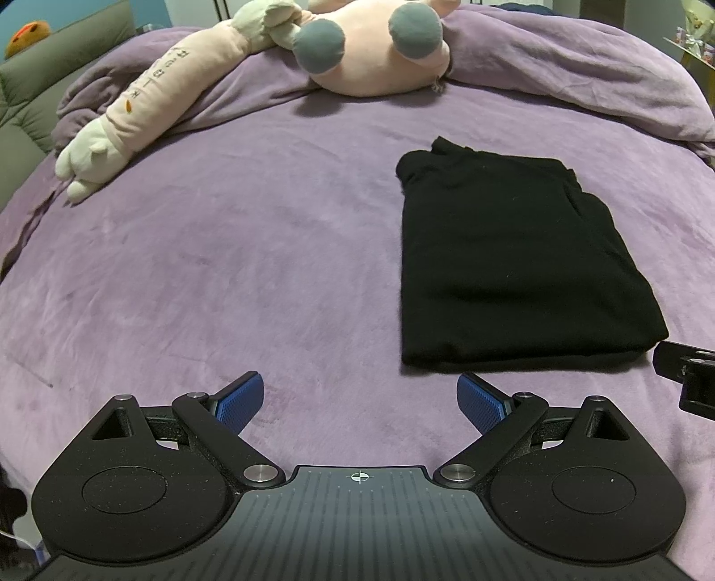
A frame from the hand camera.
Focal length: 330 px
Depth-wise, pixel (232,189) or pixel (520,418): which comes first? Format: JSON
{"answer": "pixel (520,418)"}
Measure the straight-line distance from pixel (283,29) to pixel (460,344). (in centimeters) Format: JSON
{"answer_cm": 71.2}
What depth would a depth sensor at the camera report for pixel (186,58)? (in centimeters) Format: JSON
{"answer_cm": 49.5}
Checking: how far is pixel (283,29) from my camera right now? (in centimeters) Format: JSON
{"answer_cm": 53.2}
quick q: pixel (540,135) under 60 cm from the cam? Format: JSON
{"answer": true}
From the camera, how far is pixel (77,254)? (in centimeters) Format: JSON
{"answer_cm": 40.5}
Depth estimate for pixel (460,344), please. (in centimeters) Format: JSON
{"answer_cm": 22.7}
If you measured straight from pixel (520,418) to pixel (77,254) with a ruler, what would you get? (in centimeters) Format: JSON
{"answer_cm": 61.3}
